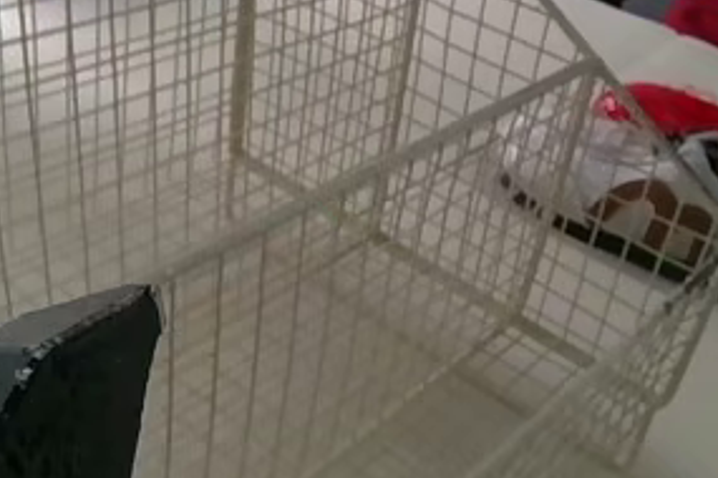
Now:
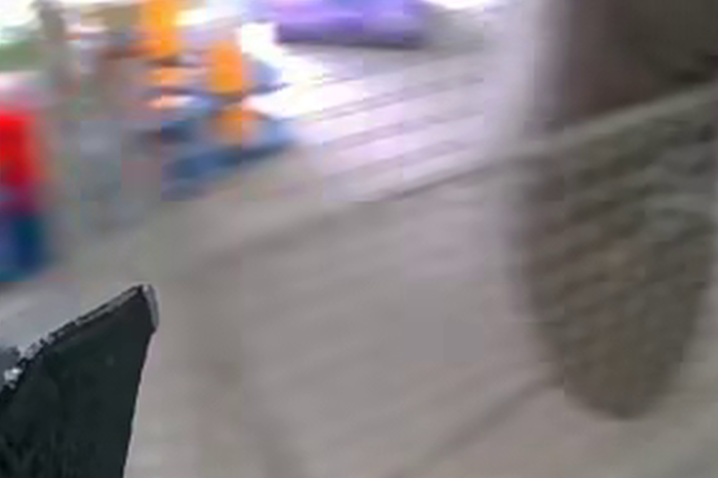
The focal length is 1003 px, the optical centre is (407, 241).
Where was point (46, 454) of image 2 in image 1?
on the gripper
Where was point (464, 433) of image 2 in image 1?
hidden
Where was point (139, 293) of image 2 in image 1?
on the gripper
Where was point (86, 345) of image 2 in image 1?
on the gripper
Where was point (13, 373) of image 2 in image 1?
on the gripper
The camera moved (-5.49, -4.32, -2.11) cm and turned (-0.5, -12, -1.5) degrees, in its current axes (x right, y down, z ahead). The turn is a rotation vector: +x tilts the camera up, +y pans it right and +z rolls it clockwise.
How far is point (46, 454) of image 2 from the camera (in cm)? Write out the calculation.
Match in image 1: it moves with the camera, so can't triangulate
Depth by eye ≈ 7.5 cm
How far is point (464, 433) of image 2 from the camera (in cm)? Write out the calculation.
Match in image 1: hidden, so can't triangulate
Depth by eye ≈ 40.3 cm
